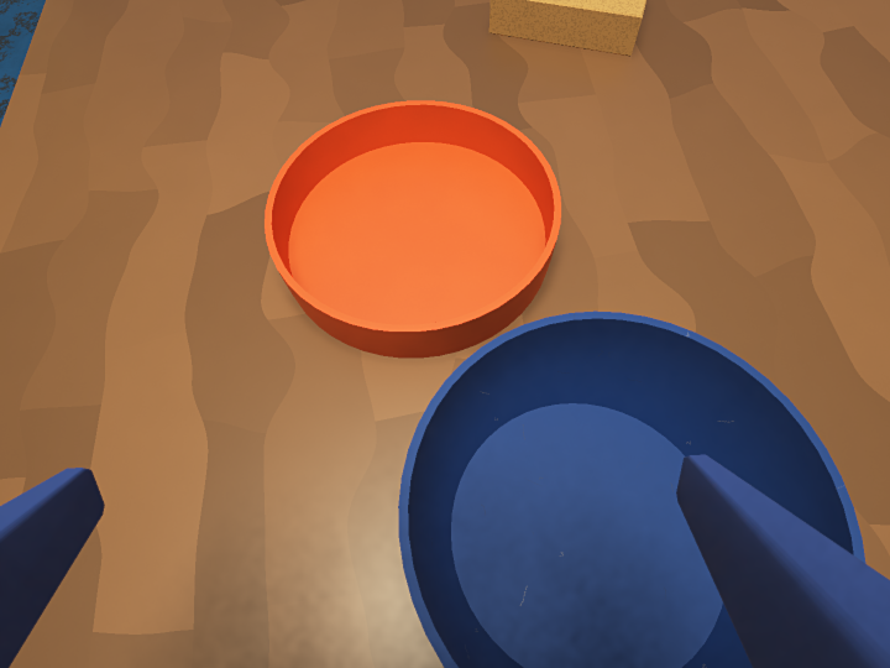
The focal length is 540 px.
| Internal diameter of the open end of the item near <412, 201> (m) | 0.117 |
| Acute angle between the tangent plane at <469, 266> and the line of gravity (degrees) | 90 |
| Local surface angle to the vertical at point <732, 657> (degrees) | 18 |
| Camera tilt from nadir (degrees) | 28 |
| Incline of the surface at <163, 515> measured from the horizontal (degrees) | 0 |
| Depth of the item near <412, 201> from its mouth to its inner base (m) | 0.022 |
